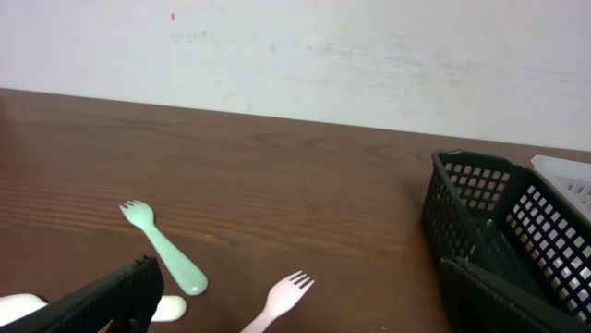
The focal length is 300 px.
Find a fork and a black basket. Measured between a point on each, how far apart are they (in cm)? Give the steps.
Fork: at (286, 292), depth ~ 26.7 cm
Black basket: at (501, 222), depth ~ 38.7 cm
Offset across the image ~ 27.9 cm
Depth offset = 38.7 - 26.7 = 12.0 cm
Straight-line distance = sqrt(offset across the image**2 + depth offset**2) = sqrt(27.9**2 + 12.0**2) = 30.4 cm
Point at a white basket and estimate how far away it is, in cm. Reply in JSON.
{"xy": [567, 174], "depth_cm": 38.0}
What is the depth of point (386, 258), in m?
0.327
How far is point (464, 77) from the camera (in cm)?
57.1
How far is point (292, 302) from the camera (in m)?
0.259
